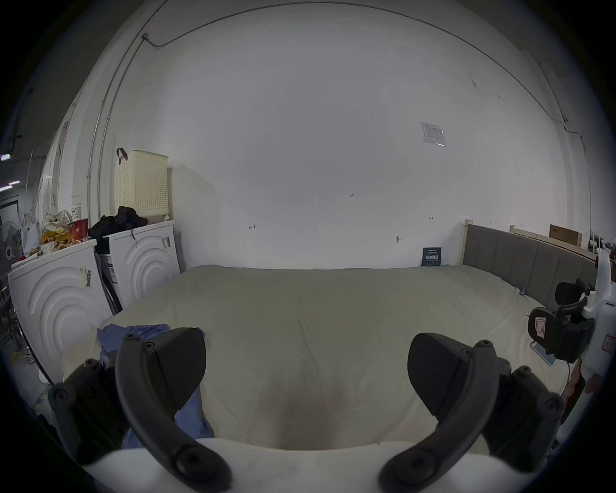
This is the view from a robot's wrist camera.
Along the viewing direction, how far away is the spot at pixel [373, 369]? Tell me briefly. The distance between the lens and the spot at pixel [373, 369] is 36.9 cm.
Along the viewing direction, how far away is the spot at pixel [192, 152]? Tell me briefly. The distance between the lens and the spot at pixel [192, 152] is 106.9 cm.
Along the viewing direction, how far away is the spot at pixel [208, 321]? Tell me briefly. The distance between the lens and the spot at pixel [208, 321] is 55.8 cm.
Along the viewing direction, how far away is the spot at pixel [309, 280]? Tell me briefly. The distance between the lens and the spot at pixel [309, 280] is 97.7 cm.
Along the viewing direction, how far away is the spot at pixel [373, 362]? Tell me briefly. The distance between the lens and the spot at pixel [373, 362] is 39.4 cm.
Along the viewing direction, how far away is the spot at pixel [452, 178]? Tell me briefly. The distance between the lens and the spot at pixel [452, 178] is 101.4 cm.
